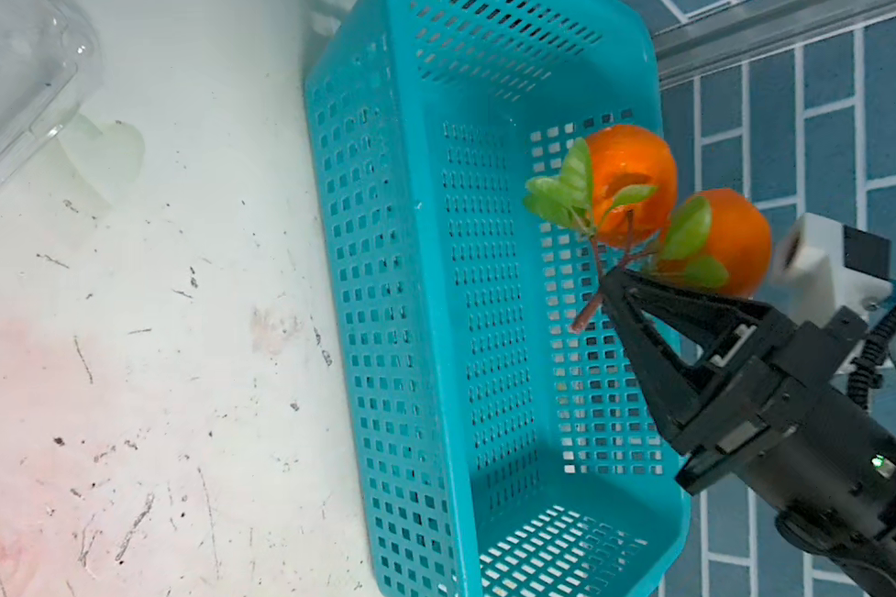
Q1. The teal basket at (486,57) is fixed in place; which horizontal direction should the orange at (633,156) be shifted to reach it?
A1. left

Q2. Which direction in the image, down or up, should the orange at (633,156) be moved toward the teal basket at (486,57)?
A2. up

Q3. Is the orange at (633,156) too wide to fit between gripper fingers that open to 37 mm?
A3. yes

